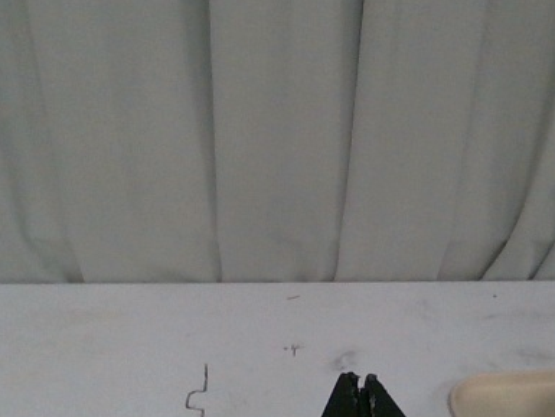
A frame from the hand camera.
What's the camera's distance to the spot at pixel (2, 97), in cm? approximately 49.3 centimeters
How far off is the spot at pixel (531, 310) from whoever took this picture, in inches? approximately 22.2 inches
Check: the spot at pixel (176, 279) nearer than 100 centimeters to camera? yes
